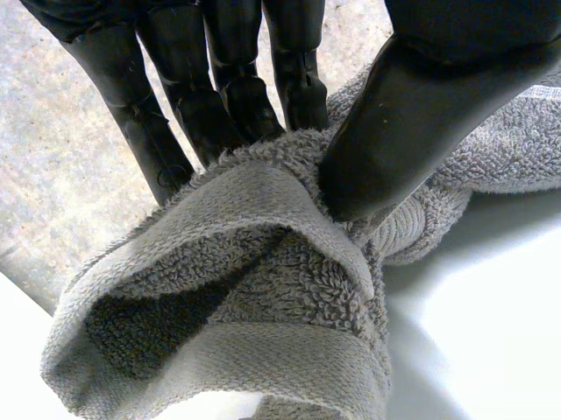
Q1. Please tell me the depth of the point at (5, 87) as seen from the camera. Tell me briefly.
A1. From where the picture was taken, the point at (5, 87) is about 47.9 cm away.

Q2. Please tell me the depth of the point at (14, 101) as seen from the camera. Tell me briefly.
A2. From where the picture was taken, the point at (14, 101) is about 48.5 cm away.

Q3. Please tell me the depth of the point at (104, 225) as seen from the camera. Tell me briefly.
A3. From where the picture was taken, the point at (104, 225) is about 55.8 cm away.

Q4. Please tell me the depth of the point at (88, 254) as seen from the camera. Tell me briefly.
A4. From where the picture was taken, the point at (88, 254) is about 55.9 cm away.

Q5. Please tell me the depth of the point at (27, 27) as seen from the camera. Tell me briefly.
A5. From where the picture was taken, the point at (27, 27) is about 47.4 cm away.

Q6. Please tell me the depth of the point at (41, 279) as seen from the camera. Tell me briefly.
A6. From where the picture was taken, the point at (41, 279) is about 54.4 cm away.

